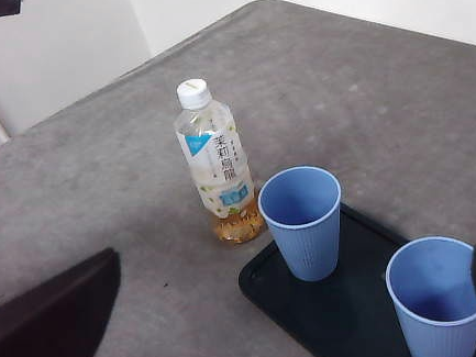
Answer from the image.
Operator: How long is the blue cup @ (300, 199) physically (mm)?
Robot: 120
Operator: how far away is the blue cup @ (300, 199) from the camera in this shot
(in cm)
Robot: 53.2
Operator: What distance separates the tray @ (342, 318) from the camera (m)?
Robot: 0.497
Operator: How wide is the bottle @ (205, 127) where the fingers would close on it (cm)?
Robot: 5.8
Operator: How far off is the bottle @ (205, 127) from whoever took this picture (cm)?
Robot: 49.2
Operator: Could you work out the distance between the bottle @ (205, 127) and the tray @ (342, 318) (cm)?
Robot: 23.5
